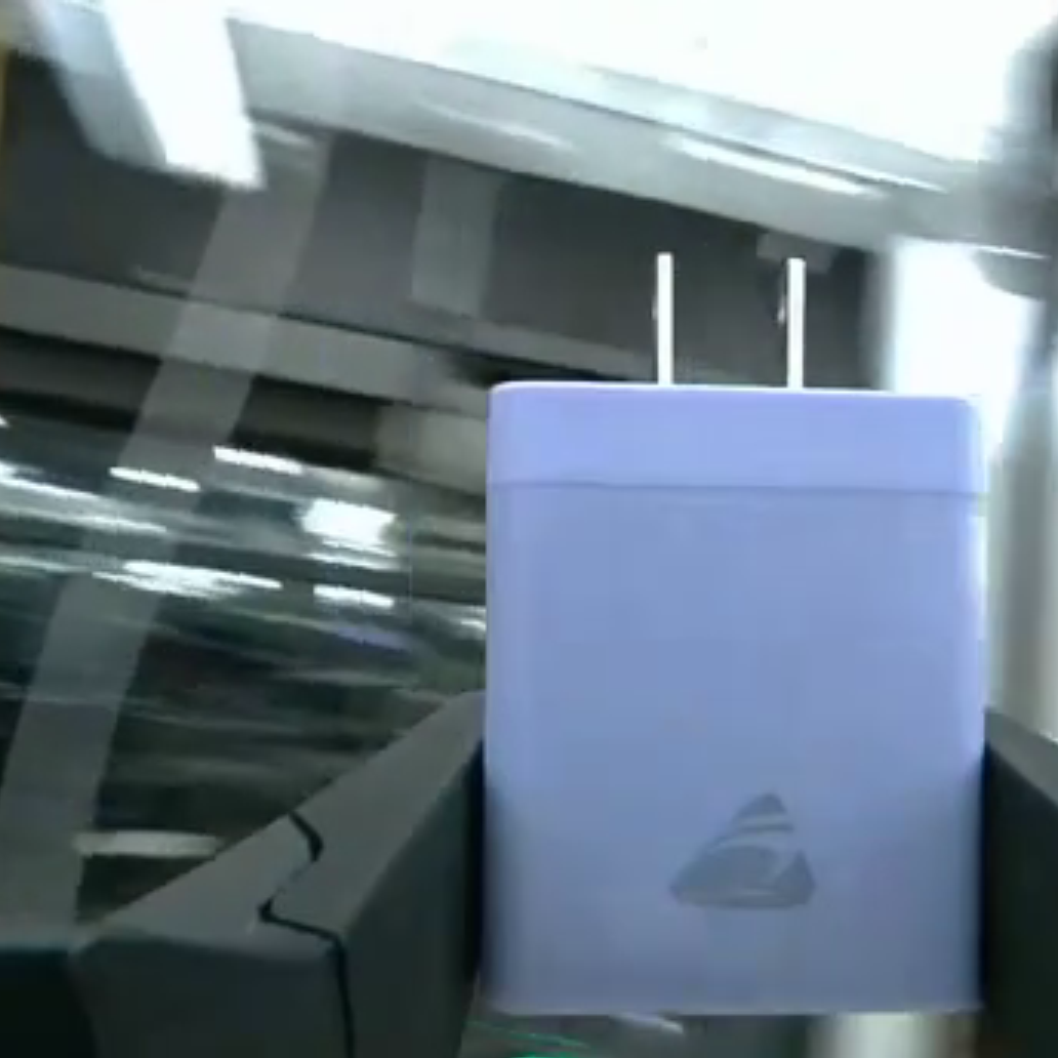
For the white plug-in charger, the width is 4 centimetres.
